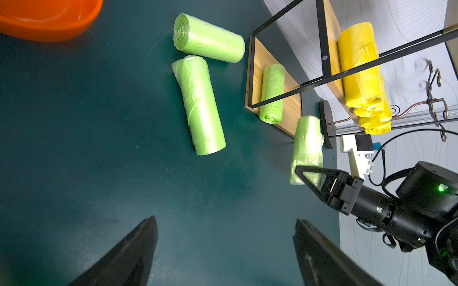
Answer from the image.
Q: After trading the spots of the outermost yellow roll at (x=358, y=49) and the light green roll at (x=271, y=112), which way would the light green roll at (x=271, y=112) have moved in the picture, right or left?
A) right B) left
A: A
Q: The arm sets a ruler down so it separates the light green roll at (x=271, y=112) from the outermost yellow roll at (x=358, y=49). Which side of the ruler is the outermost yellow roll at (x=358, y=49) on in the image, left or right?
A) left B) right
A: B
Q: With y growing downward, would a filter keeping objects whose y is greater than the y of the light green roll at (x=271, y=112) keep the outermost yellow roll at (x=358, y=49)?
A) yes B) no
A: B
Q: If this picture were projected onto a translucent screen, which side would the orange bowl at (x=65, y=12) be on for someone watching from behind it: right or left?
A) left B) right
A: B
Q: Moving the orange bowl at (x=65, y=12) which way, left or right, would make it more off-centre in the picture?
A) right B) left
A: B
